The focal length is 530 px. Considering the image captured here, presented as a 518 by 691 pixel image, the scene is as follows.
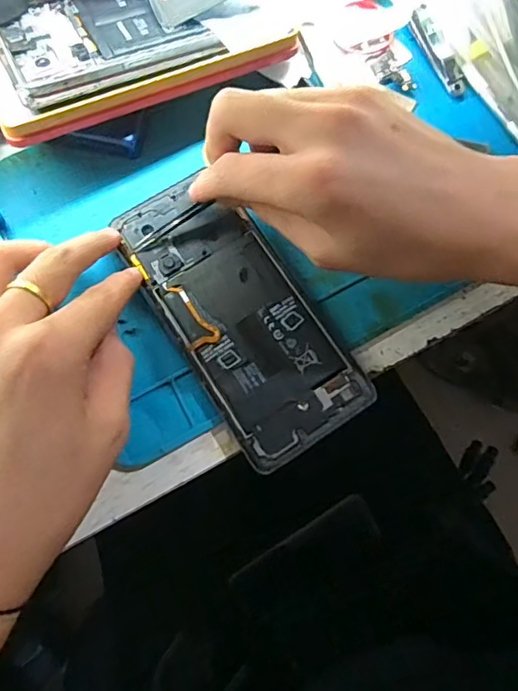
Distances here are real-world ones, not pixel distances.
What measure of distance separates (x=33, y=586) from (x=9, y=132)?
0.216 m

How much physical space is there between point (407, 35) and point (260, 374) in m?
0.242

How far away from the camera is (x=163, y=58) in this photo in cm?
28.9

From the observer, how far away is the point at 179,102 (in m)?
0.305

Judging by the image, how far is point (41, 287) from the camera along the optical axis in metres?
0.220

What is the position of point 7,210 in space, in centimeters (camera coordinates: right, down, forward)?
(-14.7, -7.9, 29.3)

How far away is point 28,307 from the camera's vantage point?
212 millimetres

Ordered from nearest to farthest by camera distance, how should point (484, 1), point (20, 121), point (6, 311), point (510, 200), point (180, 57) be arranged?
point (6, 311)
point (510, 200)
point (20, 121)
point (180, 57)
point (484, 1)

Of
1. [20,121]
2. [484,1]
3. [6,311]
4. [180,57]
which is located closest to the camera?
[6,311]

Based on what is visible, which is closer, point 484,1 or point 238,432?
point 238,432

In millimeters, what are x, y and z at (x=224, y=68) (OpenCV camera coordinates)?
(-22, -166, 302)

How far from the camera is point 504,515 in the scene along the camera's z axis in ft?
3.604

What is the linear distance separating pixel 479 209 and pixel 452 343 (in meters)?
0.962

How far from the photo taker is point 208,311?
28.1cm

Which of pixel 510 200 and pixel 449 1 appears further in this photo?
pixel 449 1

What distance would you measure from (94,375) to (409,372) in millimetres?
973

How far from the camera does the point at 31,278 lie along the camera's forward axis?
219 mm

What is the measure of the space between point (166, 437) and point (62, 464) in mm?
80

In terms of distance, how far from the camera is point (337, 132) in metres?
0.214

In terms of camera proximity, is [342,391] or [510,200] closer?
[510,200]

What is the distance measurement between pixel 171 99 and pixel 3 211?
0.119m

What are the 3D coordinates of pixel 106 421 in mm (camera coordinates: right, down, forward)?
(-64, 31, 222)

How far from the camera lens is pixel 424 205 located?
226 mm
